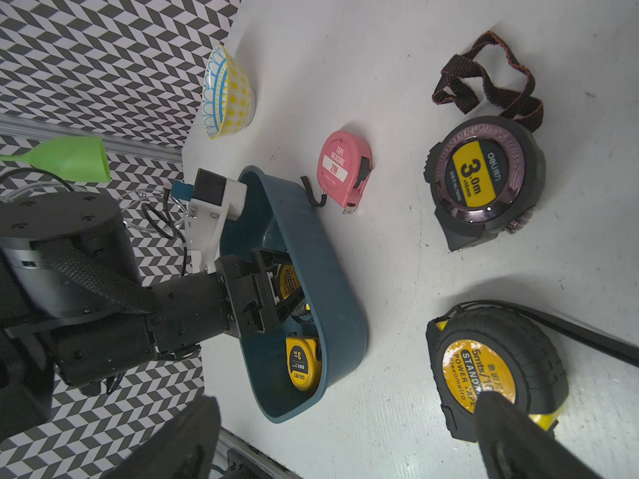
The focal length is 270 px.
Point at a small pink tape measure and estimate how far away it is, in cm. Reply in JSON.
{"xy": [345, 165], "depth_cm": 23.7}
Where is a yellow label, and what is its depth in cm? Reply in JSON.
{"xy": [475, 371], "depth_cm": 14.9}
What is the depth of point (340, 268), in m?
0.263
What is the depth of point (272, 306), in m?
0.233
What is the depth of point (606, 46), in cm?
13.1
